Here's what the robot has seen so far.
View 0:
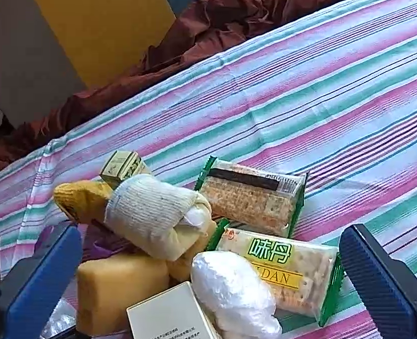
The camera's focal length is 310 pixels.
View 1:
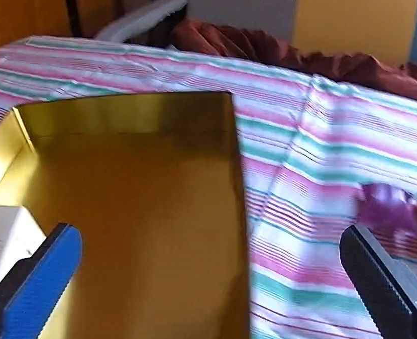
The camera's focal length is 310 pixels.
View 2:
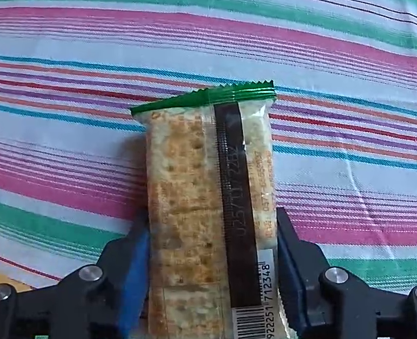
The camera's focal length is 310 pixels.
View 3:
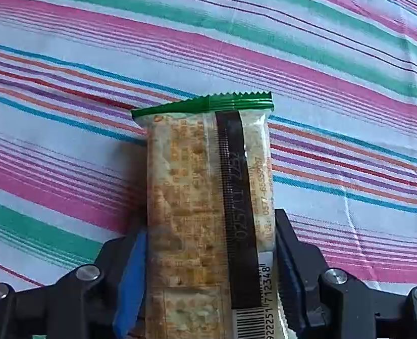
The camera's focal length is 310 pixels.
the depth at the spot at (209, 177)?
109 millimetres

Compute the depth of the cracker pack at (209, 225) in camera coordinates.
103 millimetres

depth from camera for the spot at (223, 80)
151 millimetres

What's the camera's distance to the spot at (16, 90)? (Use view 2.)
137 millimetres

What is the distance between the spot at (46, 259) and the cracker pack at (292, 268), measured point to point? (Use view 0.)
161 millimetres

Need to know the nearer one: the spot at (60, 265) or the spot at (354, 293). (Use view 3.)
the spot at (354, 293)

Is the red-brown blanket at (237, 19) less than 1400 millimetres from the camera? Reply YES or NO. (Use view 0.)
YES

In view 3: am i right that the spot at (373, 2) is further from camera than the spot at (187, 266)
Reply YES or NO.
YES

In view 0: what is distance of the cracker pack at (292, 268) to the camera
200 millimetres

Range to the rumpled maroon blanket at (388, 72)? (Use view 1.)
413 millimetres

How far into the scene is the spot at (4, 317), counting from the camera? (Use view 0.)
61 millimetres

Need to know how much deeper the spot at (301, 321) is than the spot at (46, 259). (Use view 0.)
105 millimetres

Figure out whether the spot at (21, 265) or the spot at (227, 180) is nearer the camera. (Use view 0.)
the spot at (21, 265)

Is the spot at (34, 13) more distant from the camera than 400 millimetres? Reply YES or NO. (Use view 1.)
YES

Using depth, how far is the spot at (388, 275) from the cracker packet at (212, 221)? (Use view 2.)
85 millimetres

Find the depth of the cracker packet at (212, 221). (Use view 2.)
102 millimetres

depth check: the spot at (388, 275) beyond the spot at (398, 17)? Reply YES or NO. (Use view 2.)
NO

